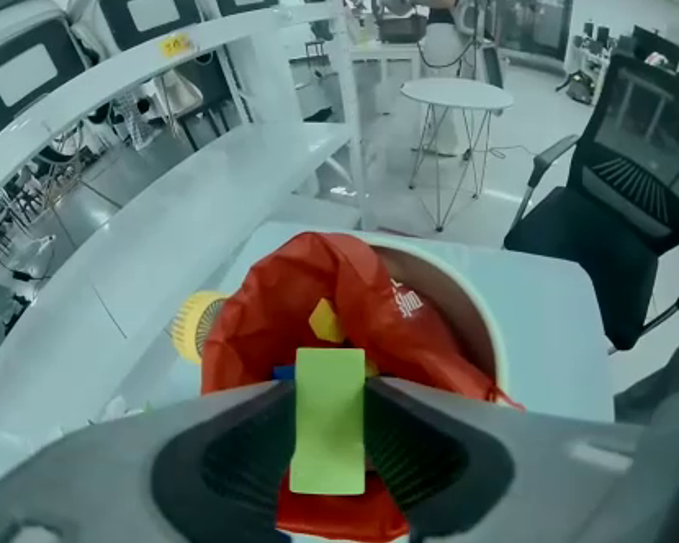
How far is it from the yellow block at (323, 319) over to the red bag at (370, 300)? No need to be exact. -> 6 centimeters
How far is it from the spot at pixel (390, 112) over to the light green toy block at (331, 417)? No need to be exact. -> 287 centimeters
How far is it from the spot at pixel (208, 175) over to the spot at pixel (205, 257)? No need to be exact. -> 40 centimeters
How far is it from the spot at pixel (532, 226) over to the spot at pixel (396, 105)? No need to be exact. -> 241 centimeters
